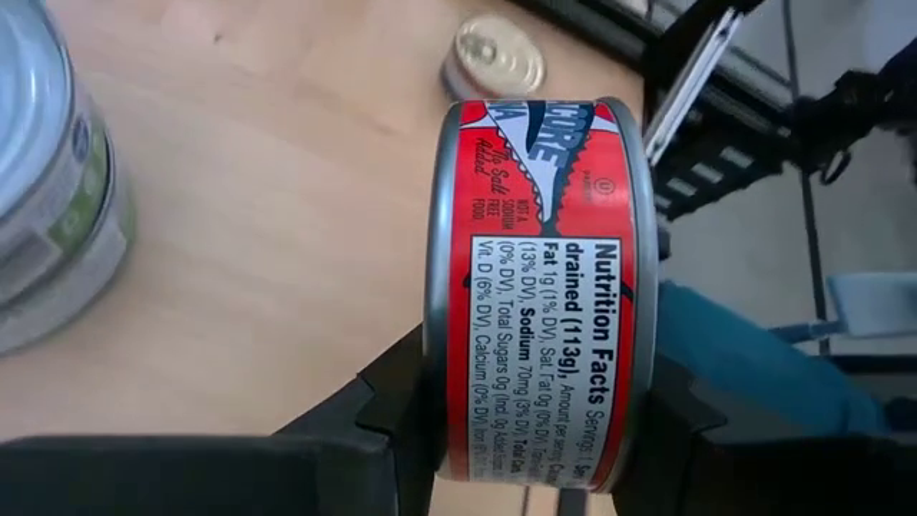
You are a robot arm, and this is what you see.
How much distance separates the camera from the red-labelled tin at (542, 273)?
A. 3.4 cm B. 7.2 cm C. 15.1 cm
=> B. 7.2 cm
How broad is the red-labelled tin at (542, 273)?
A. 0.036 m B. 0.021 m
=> A. 0.036 m
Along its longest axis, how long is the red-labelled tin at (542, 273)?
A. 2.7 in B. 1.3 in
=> A. 2.7 in
